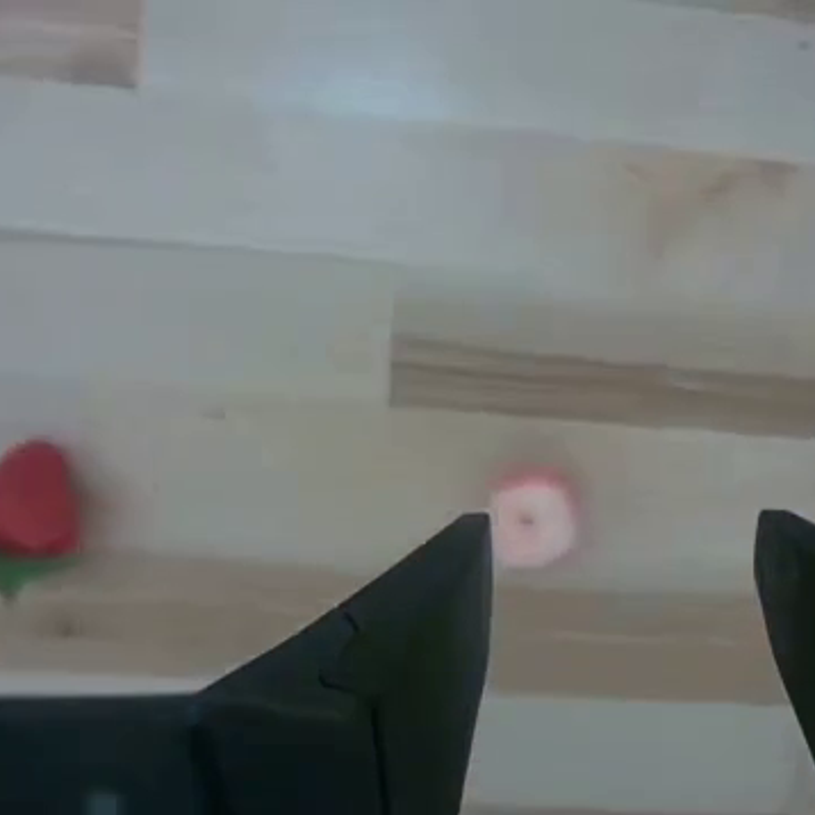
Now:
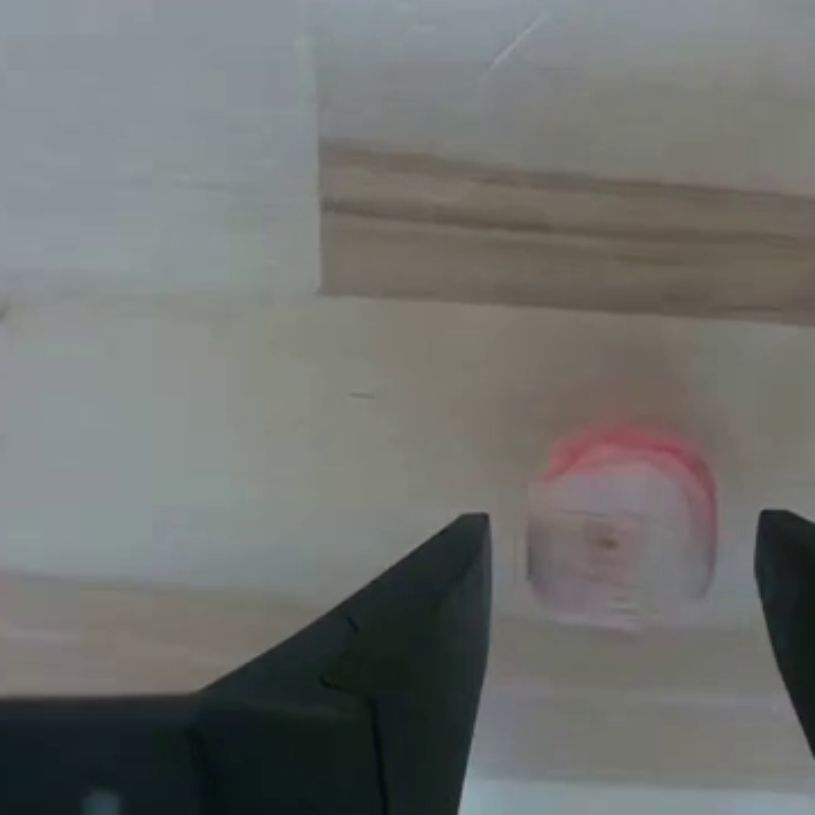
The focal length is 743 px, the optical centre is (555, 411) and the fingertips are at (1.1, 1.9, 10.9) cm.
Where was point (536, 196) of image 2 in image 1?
[498, 361]
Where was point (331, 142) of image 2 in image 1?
[400, 333]
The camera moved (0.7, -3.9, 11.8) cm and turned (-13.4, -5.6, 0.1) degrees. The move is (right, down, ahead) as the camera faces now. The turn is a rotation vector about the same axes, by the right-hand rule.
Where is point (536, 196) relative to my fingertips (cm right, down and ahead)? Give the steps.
Same point in image 1: (498, 361)
Lens distortion: small, but the point shifts too little to triangulate reliably
Estimated depth ≈ 10.7 cm
Right of the camera = (x − centre x) × depth / focal length = (536 − 555) × 10.7 / 743 = -0.3 cm
Down from the camera = (y − centre y) × depth / focal length = (196 − 411) × 10.7 / 743 = -3.1 cm
Offset = (right, down, depth) − fingertips = (-0.3, -3.1, 10.7) − (1.1, 1.9, 10.9) = (-1.4, -5.0, -0.2) cm
Between the fingers? no
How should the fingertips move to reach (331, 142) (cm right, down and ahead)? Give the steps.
Same point in image 1: (400, 333)
Lens distortion: small
Corrected for the turn = (400, 333) rotated by (13.4, 5.6, -0.1) degrees = (468, 152)
Shift in x = 468 − 331 = 137 px
Pixels from centre = 468 − 555 = -87 px
Depth = (focal length × move right − pixels from centre × move ahead) / shift = (743 × 0.7 − (-87) × 11.8) / 137 = (520.1 − (-1026.6)) / 137 = 1546.7 / 137 = 11.3 cm
Right of the camera = (x − centre x) × depth / focal length = (331 − 555) × 11.3 / 743 = -3.4 cm
Down from the camera = (y − centre y) × depth / focal length = (142 − 411) × 11.3 / 743 = -4.1 cm
Offset = (right, down, depth) − fingertips = (-3.4, -4.1, 11.3) − (1.1, 1.9, 10.9) = (-4.5, -6.0, 0.4) cm
Between the fingers? no
